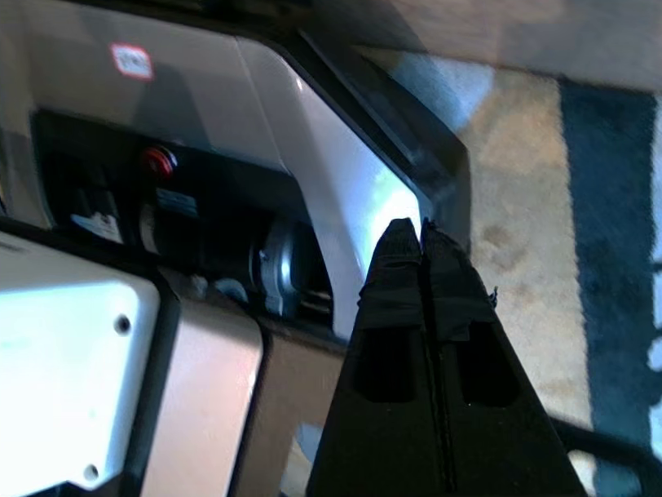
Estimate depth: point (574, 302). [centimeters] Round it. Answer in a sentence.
The distance between the lens and point (574, 302) is 65 cm.
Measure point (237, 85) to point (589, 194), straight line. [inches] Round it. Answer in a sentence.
Going straight from point (237, 85) to point (589, 194) covers 16 in.
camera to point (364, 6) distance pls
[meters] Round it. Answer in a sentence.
Point (364, 6) sits 0.55 m from the camera.
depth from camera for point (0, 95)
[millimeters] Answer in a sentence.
Seen from the camera, point (0, 95) lies at a depth of 496 mm.
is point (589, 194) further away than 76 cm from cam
No
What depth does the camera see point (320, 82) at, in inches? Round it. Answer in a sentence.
The depth of point (320, 82) is 15 in.
